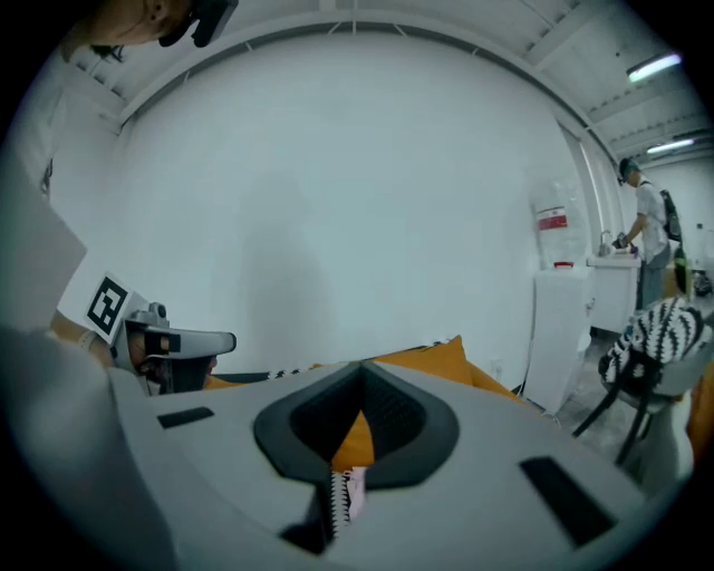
| depth reading for the spot at 434,303 | 0.676 metres |
| the spot at 424,141 observed depth | 0.619 metres |
| closer to viewer the spot at 483,328 vs the spot at 231,226 | the spot at 231,226 |
